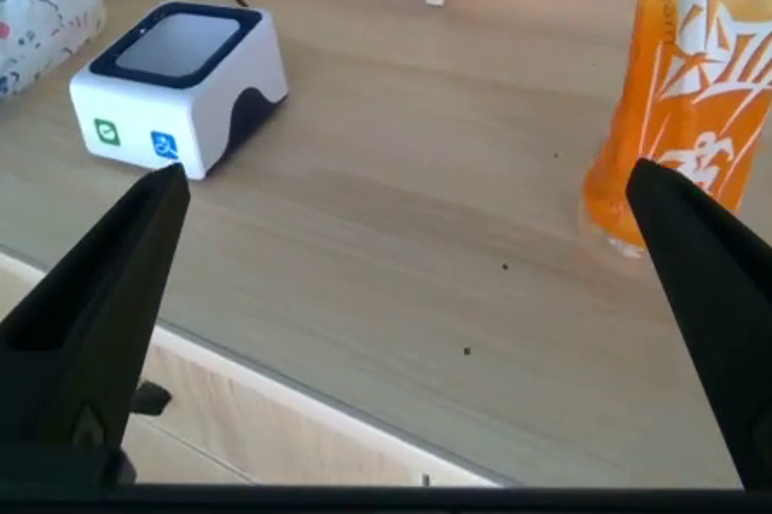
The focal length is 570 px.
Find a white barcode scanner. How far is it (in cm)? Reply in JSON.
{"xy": [180, 87], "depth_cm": 31.6}
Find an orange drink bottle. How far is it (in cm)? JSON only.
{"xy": [734, 64], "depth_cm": 20.2}
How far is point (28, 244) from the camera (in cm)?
31.3
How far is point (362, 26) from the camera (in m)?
0.51
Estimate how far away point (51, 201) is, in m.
0.34
